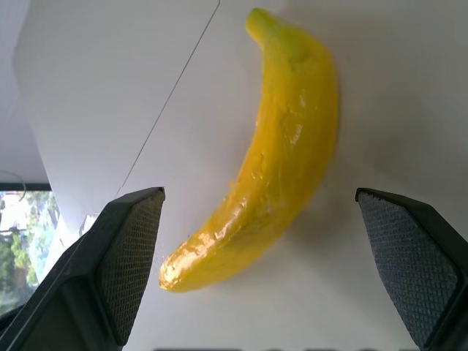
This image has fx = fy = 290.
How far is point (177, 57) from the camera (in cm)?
19.8
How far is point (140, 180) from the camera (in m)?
0.226
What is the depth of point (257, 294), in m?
0.140
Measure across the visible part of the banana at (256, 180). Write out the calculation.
Physical size ≈ 11.7 cm
Edges: (222, 280), (308, 33)
Size in the image = √((308 - 222)² + (280 - 33)²) = 262 px
